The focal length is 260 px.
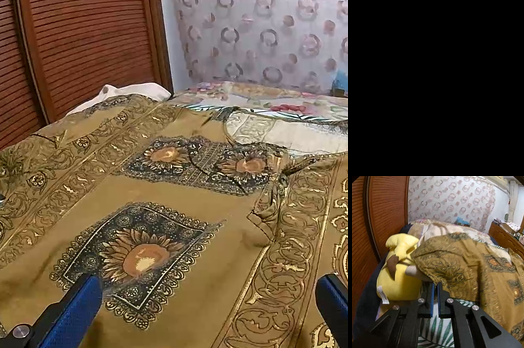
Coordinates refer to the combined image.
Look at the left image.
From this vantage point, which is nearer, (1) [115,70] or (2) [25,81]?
(2) [25,81]

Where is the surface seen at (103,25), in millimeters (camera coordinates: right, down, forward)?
(-327, -655, 983)

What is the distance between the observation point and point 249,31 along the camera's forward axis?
1.806m

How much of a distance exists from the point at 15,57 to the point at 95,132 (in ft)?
2.158

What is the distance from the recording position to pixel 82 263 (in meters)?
0.209

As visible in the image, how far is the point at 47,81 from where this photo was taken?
2.717 feet

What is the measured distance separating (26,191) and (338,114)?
1.272 meters

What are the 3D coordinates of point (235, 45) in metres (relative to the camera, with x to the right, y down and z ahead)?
(0.466, -1.082, 1.937)

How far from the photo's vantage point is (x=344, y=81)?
1.559 meters

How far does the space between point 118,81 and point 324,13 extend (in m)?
1.559

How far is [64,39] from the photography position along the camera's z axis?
84.0cm

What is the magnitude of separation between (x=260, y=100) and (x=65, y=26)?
1.011 metres

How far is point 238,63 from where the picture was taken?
200.9 centimetres

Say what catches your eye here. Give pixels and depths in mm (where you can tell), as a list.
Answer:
- patterned curtain (314, 10): 1443 mm
- bed (293, 102): 1218 mm
- brown printed garment (211, 252)
- slatted wooden door (64, 22): 816 mm

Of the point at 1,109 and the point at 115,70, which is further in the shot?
the point at 115,70

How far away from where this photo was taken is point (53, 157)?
1.104ft

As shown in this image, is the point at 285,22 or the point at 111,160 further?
the point at 285,22

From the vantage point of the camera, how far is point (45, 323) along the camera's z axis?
72mm
